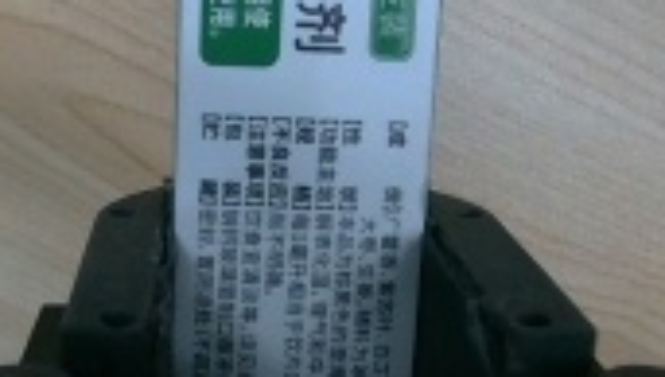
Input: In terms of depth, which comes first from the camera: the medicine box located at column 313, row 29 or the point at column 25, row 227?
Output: That would be the medicine box located at column 313, row 29.
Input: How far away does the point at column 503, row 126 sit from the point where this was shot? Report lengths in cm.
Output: Somewhere near 18.9cm.
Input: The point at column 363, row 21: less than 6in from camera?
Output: yes
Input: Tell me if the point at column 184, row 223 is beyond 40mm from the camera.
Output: yes
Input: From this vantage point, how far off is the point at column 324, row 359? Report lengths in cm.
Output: The depth is 9.4cm.
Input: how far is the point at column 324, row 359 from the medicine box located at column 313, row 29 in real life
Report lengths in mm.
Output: approx 36mm
